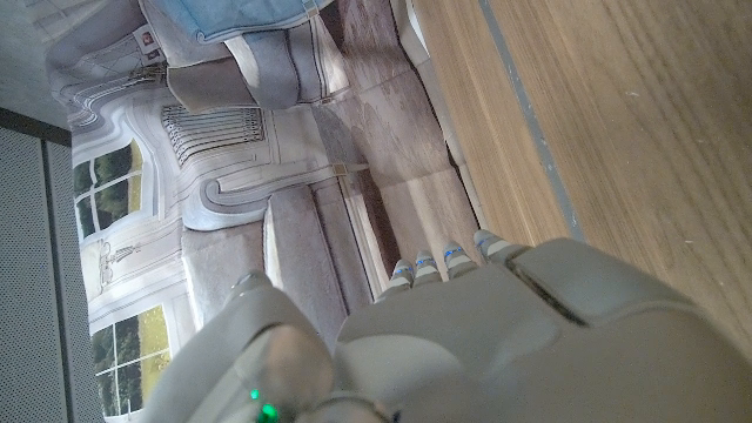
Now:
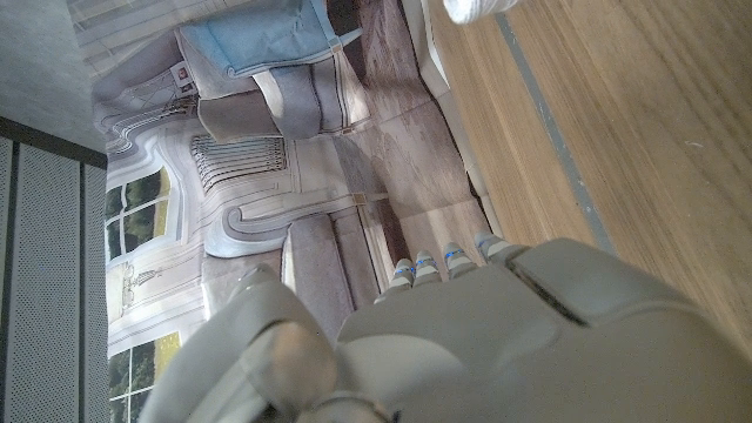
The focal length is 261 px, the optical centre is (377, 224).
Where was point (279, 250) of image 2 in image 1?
[259, 222]
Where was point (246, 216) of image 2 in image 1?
[224, 188]
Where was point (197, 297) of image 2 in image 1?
[179, 271]
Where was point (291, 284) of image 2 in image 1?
[274, 256]
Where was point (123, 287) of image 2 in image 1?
[100, 264]
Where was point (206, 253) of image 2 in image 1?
[185, 227]
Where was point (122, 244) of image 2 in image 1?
[96, 221]
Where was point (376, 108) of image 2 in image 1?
[355, 77]
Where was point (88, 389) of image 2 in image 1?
[73, 371]
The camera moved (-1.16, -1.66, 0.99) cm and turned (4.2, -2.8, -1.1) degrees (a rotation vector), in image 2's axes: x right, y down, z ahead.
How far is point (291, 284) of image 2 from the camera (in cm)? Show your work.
In image 1: (274, 256)
Lens distortion: small
Without the rotation = (274, 256) rotated by (-4.2, 2.8, 1.1) degrees = (287, 273)
Parallax in y = 273 - 284 = -11 px
Pixels from centre = 273 - 224 = 49 px
Depth = (focal length * move down - pixels from centre * move ahead) / parallax = (261 * (-1.66) - 49 * 0.99) / (-11) = (-433.26 - 48.51) / (-11) = -481.77 / (-11) = 43.8 cm
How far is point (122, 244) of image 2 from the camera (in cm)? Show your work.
In image 1: (96, 221)
Lens distortion: small
Without the rotation = (96, 221) rotated by (-4.2, 2.8, 1.1) degrees = (122, 235)
Parallax in y = 235 - 244 = -9 px, too small to triangulate
Estimated depth ≈ 58.6 cm
